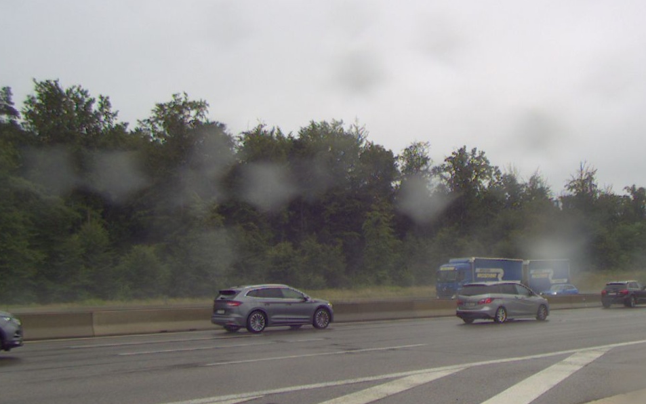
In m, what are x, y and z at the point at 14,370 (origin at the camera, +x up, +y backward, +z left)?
(-2.69, -11.17, 5.09)

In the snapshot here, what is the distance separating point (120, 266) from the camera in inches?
2754

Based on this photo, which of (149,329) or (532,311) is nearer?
(149,329)

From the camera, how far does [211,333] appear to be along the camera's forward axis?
21805mm

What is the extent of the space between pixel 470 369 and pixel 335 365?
2.20 m

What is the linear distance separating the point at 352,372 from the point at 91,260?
67021 millimetres

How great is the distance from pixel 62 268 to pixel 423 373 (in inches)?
2568

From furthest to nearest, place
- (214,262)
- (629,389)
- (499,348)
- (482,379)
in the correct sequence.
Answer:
(214,262)
(499,348)
(482,379)
(629,389)

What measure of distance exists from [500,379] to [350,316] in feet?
67.6

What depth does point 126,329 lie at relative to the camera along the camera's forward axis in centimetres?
2339

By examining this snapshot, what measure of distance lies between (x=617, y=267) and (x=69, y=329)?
18.4 metres

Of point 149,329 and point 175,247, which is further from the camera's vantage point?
point 175,247

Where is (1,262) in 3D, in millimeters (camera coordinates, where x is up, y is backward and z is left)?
(-5516, -63359, 29656)

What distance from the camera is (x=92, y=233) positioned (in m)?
72.2

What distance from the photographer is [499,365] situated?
10032mm

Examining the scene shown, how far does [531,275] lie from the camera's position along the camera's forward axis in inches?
2532

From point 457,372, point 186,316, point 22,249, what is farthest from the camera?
point 22,249

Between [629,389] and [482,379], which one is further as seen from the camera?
[482,379]

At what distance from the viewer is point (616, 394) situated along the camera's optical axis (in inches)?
295

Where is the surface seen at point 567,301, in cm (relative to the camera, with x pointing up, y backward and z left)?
(-601, -4062, -1531)

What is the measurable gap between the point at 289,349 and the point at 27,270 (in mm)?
56887

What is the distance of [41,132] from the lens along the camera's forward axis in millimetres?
80016

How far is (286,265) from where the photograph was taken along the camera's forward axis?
263 feet
